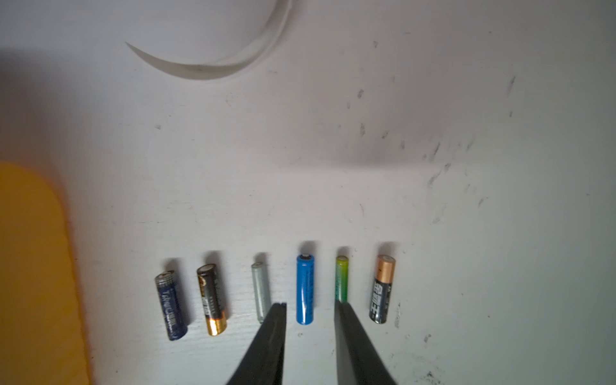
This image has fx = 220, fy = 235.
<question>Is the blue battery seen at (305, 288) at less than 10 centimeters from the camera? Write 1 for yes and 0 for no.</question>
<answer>0</answer>
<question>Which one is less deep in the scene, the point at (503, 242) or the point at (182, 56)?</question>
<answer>the point at (182, 56)</answer>
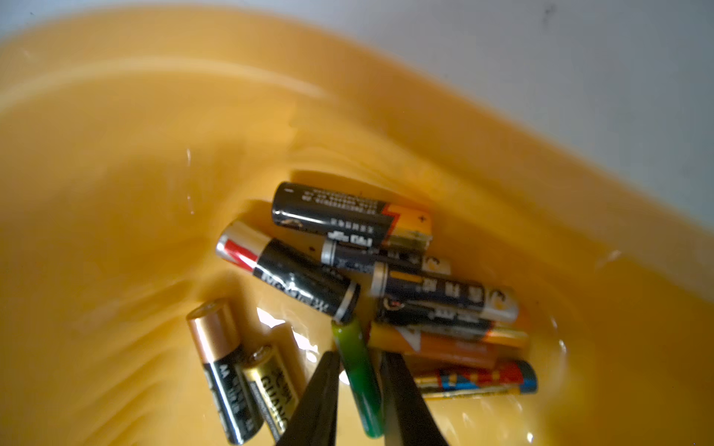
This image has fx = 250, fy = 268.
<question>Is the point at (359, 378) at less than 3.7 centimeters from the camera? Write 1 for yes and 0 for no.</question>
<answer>0</answer>
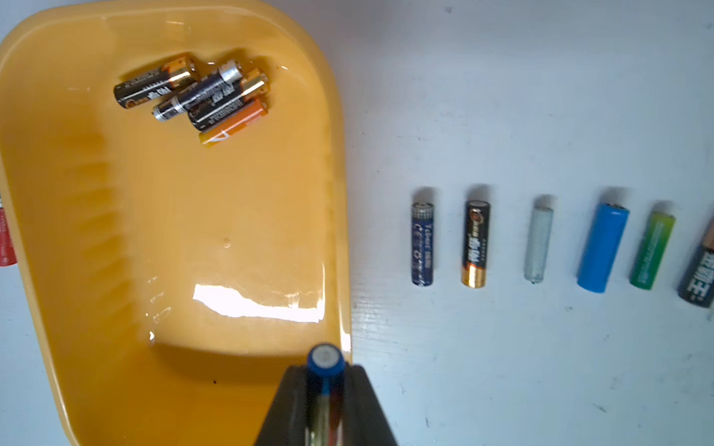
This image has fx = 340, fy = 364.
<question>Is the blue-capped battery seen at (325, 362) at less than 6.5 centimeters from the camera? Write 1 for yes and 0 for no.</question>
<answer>0</answer>
